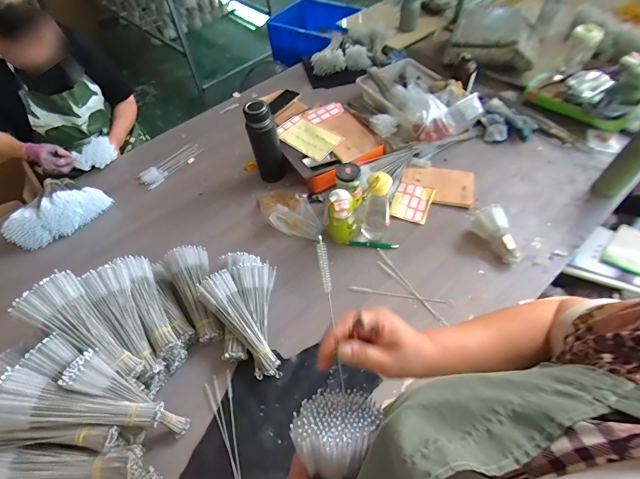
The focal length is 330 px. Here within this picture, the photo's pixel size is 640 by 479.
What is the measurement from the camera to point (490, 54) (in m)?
1.211

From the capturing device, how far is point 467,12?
142.5 centimetres

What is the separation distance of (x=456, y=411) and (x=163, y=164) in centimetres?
110.2

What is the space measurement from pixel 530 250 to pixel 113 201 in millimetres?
1174

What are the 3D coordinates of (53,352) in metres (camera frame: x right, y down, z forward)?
(-0.463, 0.196, 0.577)

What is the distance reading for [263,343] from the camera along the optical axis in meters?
0.691

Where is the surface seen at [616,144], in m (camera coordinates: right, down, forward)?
(0.989, -0.317, 1.107)

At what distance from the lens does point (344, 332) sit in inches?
12.89

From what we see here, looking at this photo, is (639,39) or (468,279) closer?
(468,279)

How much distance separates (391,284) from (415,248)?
12.3 cm

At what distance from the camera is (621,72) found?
51.12 inches

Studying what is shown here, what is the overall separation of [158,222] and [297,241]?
1.468 feet

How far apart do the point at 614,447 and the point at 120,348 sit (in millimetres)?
705

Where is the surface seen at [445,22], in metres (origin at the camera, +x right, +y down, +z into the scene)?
(0.537, -0.936, 1.425)

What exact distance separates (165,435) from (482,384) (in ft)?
2.092

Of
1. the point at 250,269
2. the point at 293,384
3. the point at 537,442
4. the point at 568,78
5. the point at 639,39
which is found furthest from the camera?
the point at 639,39

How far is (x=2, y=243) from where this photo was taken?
0.944 m

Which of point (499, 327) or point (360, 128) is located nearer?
point (499, 327)

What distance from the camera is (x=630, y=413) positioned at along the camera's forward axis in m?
0.186

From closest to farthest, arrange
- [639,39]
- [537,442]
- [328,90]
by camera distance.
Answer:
[537,442] < [328,90] < [639,39]

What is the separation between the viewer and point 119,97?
48.08 inches

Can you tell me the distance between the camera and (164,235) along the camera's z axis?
3.231 ft

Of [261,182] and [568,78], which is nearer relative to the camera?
[261,182]
